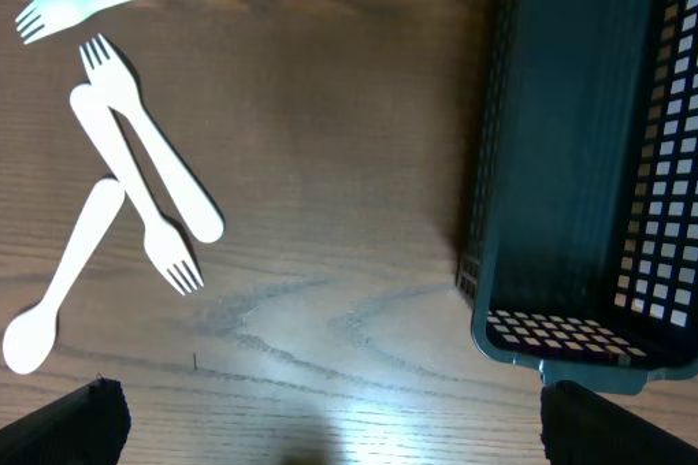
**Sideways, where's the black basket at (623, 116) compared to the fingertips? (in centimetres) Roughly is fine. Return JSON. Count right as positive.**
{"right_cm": 20}

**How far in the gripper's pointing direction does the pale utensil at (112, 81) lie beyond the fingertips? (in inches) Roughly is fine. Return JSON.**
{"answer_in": 10}

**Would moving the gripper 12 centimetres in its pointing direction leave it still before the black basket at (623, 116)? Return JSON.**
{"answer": true}

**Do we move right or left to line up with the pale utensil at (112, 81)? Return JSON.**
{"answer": "left"}

